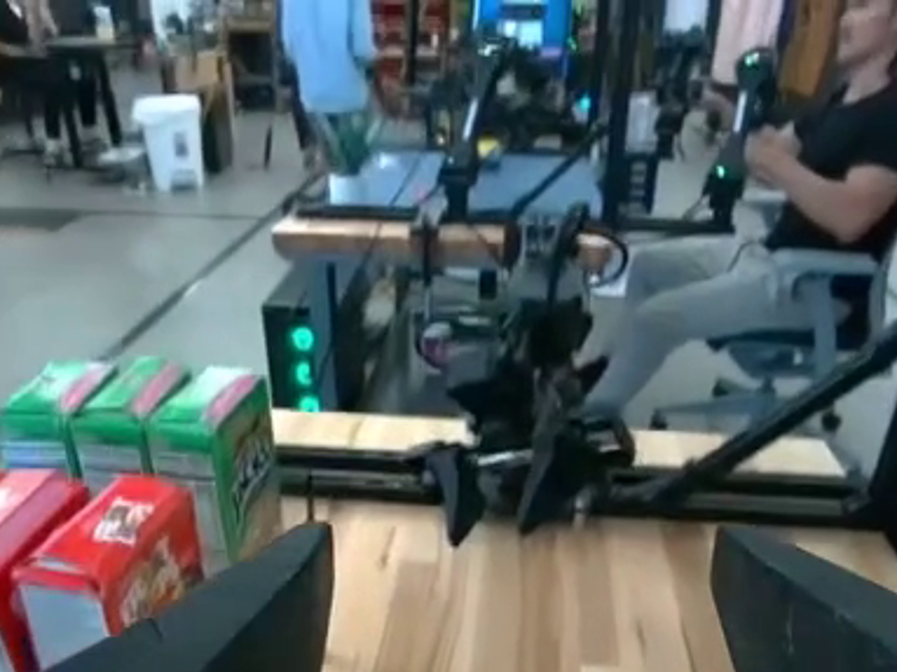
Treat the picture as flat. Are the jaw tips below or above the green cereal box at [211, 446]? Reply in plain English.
In the picture, the jaw tips are below the green cereal box at [211, 446].

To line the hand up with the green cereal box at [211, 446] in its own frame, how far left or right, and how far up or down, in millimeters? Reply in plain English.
To line the gripper up with the green cereal box at [211, 446] in its own frame, it should move 144 mm to the left and 90 mm down.

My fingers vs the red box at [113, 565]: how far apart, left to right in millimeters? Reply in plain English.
The TCP must translate sideways to align with the red box at [113, 565], by 150 mm to the left.

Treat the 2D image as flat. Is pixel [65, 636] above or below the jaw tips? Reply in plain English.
Pixel [65, 636] appears below the jaw tips in the 2D image.

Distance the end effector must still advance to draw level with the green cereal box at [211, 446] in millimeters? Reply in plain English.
Ignoring sideways offset, the green cereal box at [211, 446] is ahead of the fingertips along the gripper's pointing direction by 275 mm.

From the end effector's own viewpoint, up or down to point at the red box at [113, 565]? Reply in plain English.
To be aimed dead at the red box at [113, 565], I should move in my camera view down.

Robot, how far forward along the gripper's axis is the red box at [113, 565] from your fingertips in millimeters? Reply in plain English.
Projected onto the approach axis, the distance from the fingertips to the red box at [113, 565] comes to 166 mm.

